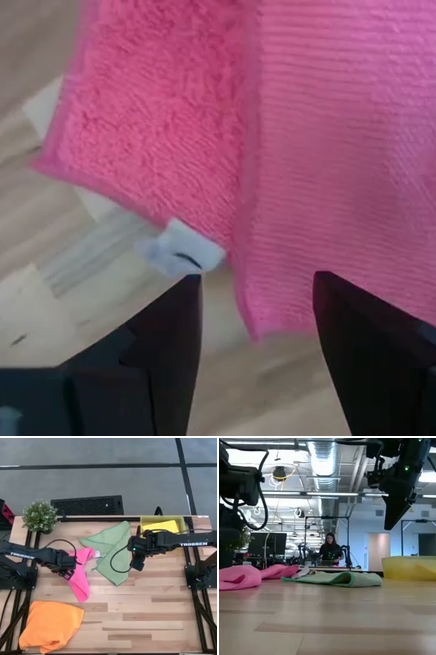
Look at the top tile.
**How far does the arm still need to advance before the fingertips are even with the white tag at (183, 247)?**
21 mm.

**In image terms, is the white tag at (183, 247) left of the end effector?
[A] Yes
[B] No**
A

